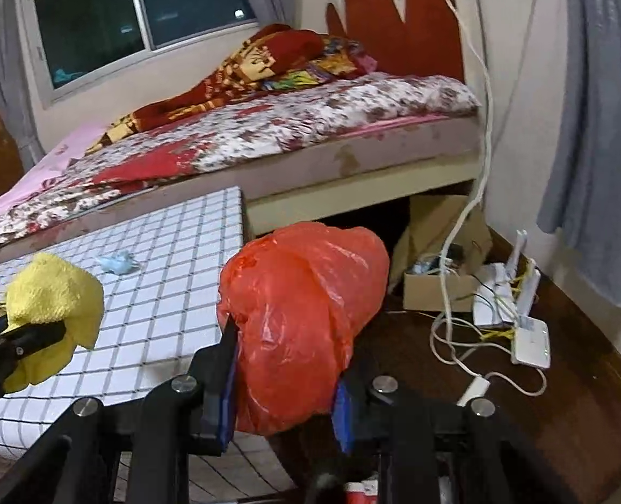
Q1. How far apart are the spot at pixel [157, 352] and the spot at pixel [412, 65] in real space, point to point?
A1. 119.8 centimetres

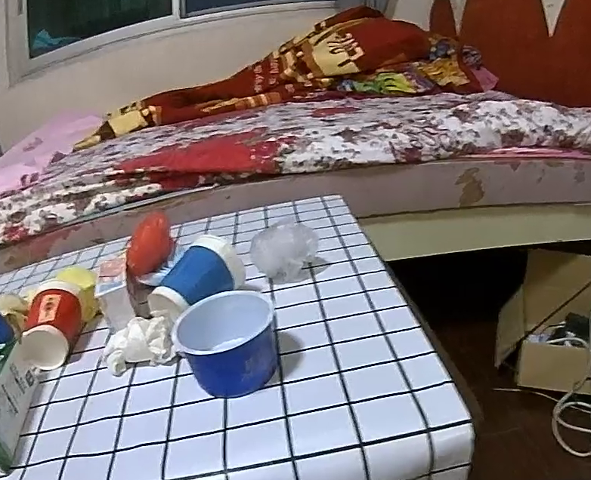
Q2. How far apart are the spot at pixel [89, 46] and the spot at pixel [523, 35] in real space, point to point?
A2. 188.3 centimetres

